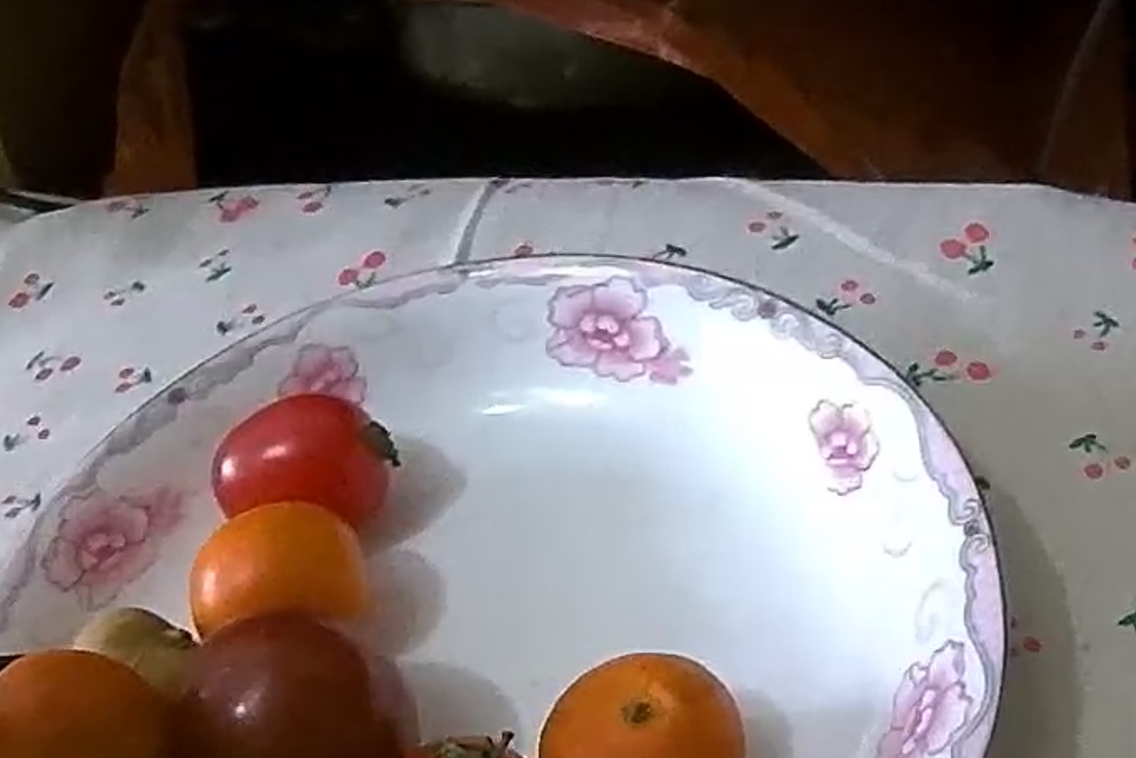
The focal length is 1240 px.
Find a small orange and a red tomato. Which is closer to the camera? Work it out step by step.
Small orange: at (651, 723), depth: about 18.1 cm
Red tomato: at (317, 451), depth: about 23.5 cm
Compare the depths: 18.1 < 23.5
Answer: small orange
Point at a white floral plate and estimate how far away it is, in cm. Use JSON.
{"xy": [643, 459], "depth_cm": 24.6}
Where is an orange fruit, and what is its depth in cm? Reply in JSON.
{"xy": [59, 723], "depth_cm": 17.2}
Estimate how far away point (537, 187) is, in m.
0.340
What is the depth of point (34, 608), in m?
0.228
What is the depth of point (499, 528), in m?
0.246
